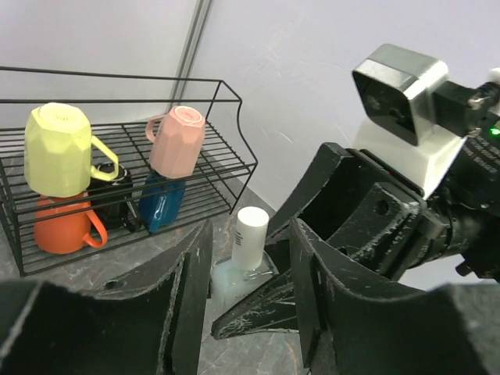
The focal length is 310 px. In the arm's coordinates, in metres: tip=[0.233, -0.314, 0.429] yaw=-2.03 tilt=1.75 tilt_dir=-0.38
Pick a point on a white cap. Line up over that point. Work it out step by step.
White cap: at (252, 222)
Where the gripper would land: (250, 227)
Offset right in the image ≈ 0.000 m
Offset up in the image ≈ -0.001 m
Image right, in the arm's axes = (cos(yaw), sin(yaw)) = (cos(-2.03), sin(-2.03)) = (-0.443, -0.896)
Image up, in the arm's axes = (-sin(yaw), cos(yaw)) = (0.896, -0.443)
Move = offset right × image right + offset up × image up = 0.000 × (-0.443, -0.896) + (-0.001) × (0.896, -0.443) = (-0.001, 0.000) m
Goal = tip + move = (0.233, -0.314) + (-0.001, 0.000) = (0.232, -0.314) m
Length of the move = √((-0.001)² + 0.000²) = 0.001 m
Lined up before moving (within 0.02 m)? 0.001 < 0.02, so yes
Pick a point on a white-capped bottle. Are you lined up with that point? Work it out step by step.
White-capped bottle: at (242, 273)
Where the gripper would land: (250, 227)
Offset right in the image ≈ 0.007 m, after correcting for the viewing angle (in raw pixels, the point is left of the landing spot)
Offset up in the image ≈ -0.007 m
Image right, in the arm's axes = (cos(yaw), sin(yaw)) = (cos(-2.03), sin(-2.03)) = (-0.443, -0.896)
Image up, in the arm's axes = (-sin(yaw), cos(yaw)) = (0.896, -0.443)
Move = offset right × image right + offset up × image up = 0.007 × (-0.443, -0.896) + (-0.007) × (0.896, -0.443) = (-0.009, -0.003) m
Goal = tip + move = (0.233, -0.314) + (-0.009, -0.003) = (0.224, -0.317) m
Length of the move = √((-0.009)² + (-0.003)²) = 0.009 m
Lined up (within 0.02 m)? 0.009 < 0.02, so yes
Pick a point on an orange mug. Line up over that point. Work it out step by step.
Orange mug: at (61, 234)
Where the gripper would land: (250, 227)
Offset right in the image ≈ -0.179 m
Offset up in the image ≈ 0.218 m, after correcting for the viewing angle (in raw pixels, the point is below the landing spot)
Image right, in the arm's axes = (cos(yaw), sin(yaw)) = (cos(-2.03), sin(-2.03)) = (-0.443, -0.896)
Image up, in the arm's axes = (-sin(yaw), cos(yaw)) = (0.896, -0.443)
Move = offset right × image right + offset up × image up = -0.179 × (-0.443, -0.896) + 0.218 × (0.896, -0.443) = (0.275, 0.064) m
Goal = tip + move = (0.233, -0.314) + (0.275, 0.064) = (0.508, -0.250) m
Length of the move = √(0.275² + 0.064²) = 0.282 m
Lined up before moving (within 0.02 m)? 0.282 ≥ 0.02, so no
